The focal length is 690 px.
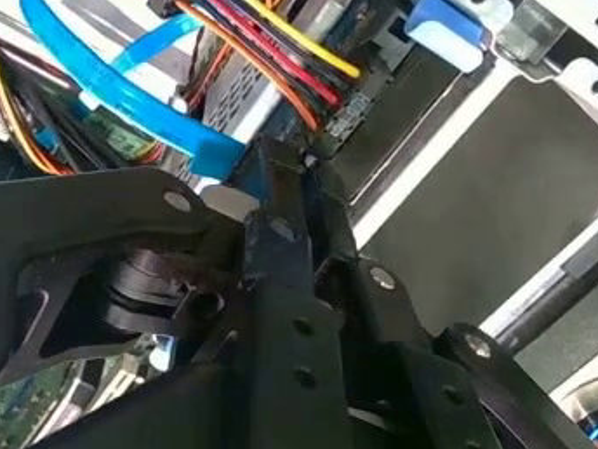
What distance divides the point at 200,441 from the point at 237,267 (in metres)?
0.04

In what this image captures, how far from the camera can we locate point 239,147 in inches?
5.97

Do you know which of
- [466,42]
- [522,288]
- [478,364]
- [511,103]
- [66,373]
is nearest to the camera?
[478,364]

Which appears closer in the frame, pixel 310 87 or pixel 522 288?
pixel 310 87

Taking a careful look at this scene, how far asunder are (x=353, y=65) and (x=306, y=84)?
1.1 centimetres

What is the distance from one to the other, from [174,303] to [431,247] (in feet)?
0.53

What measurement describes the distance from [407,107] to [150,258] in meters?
0.08

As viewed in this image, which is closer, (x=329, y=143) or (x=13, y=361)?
(x=13, y=361)

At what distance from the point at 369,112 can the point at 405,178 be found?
0.02m

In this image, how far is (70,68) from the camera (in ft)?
0.49

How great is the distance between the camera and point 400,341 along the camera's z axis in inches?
4.06

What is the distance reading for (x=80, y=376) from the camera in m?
0.30

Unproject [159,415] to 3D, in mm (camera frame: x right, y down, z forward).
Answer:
(-15, 21, 75)

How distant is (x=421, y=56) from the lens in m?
0.15

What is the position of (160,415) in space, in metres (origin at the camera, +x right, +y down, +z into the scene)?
(-0.015, 0.021, 0.075)

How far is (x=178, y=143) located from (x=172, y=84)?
16.8 cm

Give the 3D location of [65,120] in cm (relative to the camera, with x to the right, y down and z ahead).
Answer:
(-8.6, -3.8, 24.9)

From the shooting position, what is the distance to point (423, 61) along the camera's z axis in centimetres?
15.6

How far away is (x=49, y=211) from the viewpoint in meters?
0.09

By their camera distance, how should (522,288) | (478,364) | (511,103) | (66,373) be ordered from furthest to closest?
(66,373) > (511,103) > (522,288) > (478,364)

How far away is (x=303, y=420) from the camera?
0.07m

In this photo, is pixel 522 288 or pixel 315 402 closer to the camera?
pixel 315 402

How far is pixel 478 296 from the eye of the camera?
0.652 ft
